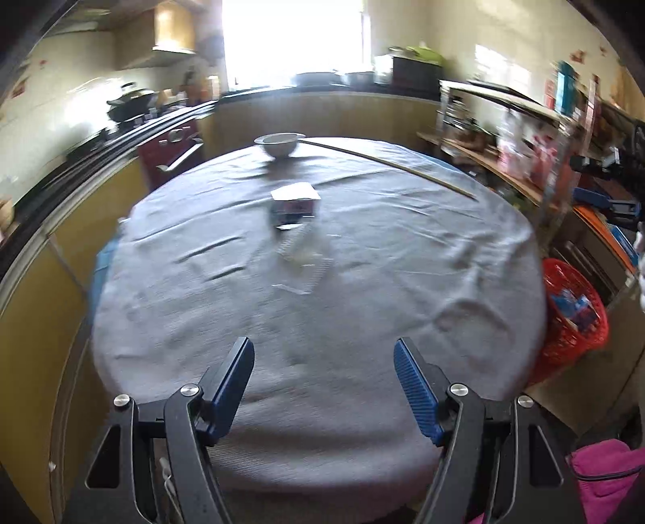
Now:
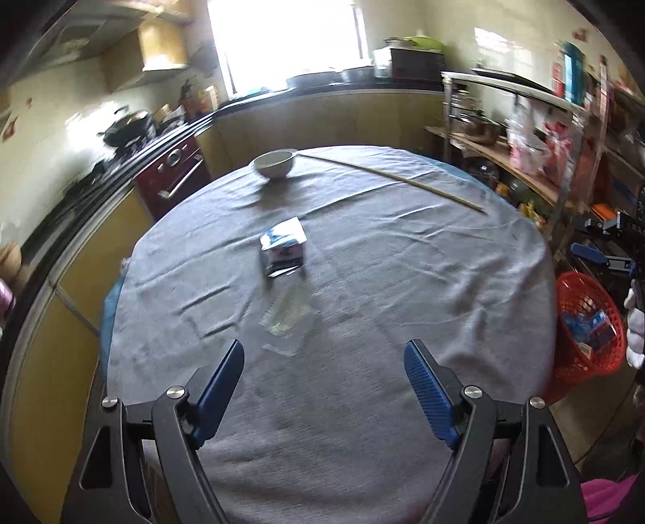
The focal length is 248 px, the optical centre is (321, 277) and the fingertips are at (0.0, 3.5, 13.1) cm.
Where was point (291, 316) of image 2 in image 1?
[302, 262]
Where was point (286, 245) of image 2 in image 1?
[300, 200]
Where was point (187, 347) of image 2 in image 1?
[189, 290]
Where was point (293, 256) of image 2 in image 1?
[305, 210]
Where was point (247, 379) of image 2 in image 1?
[258, 316]
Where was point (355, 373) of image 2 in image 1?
[367, 312]
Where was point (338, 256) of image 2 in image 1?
[345, 217]
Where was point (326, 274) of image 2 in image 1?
[334, 230]
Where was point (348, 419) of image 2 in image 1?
[363, 354]
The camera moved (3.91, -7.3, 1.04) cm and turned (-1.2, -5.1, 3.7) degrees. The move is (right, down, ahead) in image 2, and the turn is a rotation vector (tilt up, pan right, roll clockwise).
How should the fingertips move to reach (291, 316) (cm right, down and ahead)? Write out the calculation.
Same point in image 1: (302, 262)
Lens distortion: small
With the camera's turn undone = (302, 262) rotated by (1.2, 5.1, -3.7) degrees = (323, 257)
Shift in y = 257 - 316 = -59 px
Pixels from centre = 257 - 277 = -20 px
Depth = (focal length * move down - pixels from centre * move ahead) / shift = (248 * (-7.3) - (-20) * 1.04) / (-59) = (-1810.4 - (-20.8)) / (-59) = -1789.6 / (-59) = 30.3 cm
Right of the camera = (x - centre x) * depth / focal length = (291 - 321) * 30.3 / 248 = -3.7 cm
Down from the camera = (y - centre y) * depth / focal length = (316 - 277) * 30.3 / 248 = 4.8 cm
Offset = (right, down, depth) - fingertips = (-3.7, 4.8, 30.3) - (0.0, 3.5, 13.1) = (-3.7, 1.3, 17.2) cm
Between the fingers? no
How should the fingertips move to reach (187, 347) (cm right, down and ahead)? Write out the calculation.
Same point in image 1: (189, 290)
Lens distortion: too large to triangulate
Estimated depth ≈ 28.5 cm
Right of the camera ≈ -17.8 cm
Down from the camera ≈ 9.4 cm
Offset = (right, down, depth) - fingertips = (-17.8, 9.4, 28.5) - (0.0, 3.5, 13.1) = (-17.8, 5.9, 15.4) cm
Between the fingers? no
